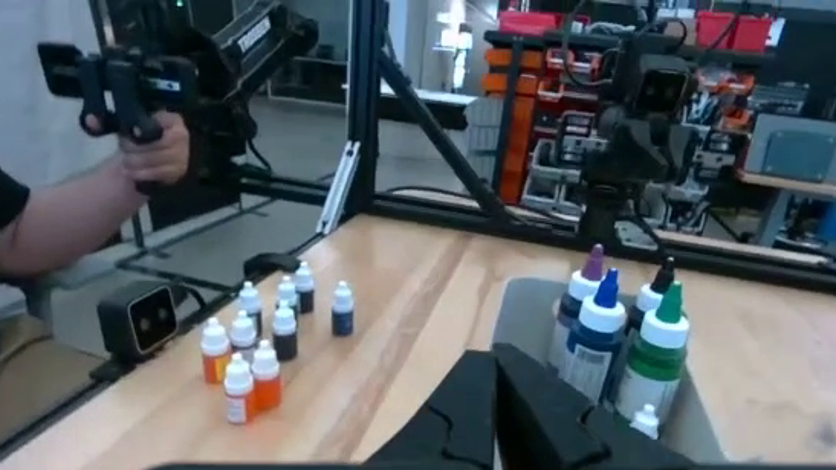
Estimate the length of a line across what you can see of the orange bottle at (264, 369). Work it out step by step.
Actual size: about 4.7 cm
Edges: (262, 341), (269, 407)
Size in pixels = sqrt((269 - 262)^2 + (407 - 341)^2) = 66 px
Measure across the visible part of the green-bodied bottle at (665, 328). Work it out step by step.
Actual size: about 8.6 cm
Edges: (641, 409), (680, 282)
Size in pixels = sqrt((680 - 641)^2 + (409 - 282)^2) = 133 px
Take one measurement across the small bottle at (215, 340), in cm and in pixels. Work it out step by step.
Actual size: about 4.7 cm
Edges: (213, 318), (219, 381)
Size in pixels = sqrt((219 - 213)^2 + (381 - 318)^2) = 63 px
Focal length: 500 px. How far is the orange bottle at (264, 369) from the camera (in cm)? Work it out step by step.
Depth = focal length * actual size / size in pixels = 500 * 4.7 / 66 = 35.6 cm
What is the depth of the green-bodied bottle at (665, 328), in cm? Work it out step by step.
Depth = focal length * actual size / size in pixels = 500 * 8.6 / 133 = 32.3 cm
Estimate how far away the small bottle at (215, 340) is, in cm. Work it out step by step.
Depth = focal length * actual size / size in pixels = 500 * 4.7 / 63 = 37.3 cm
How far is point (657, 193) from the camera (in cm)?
214.2
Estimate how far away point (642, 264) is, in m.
0.68
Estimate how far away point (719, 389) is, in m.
0.42
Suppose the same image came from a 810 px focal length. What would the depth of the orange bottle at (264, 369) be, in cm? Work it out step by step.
Depth = focal length * actual size / size in pixels = 810 * 4.7 / 66 = 57.7 cm
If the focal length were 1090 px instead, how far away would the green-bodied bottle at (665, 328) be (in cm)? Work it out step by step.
Depth = focal length * actual size / size in pixels = 1090 * 8.6 / 133 = 70.5 cm
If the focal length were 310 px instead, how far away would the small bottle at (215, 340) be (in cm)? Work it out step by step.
Depth = focal length * actual size / size in pixels = 310 * 4.7 / 63 = 23.1 cm
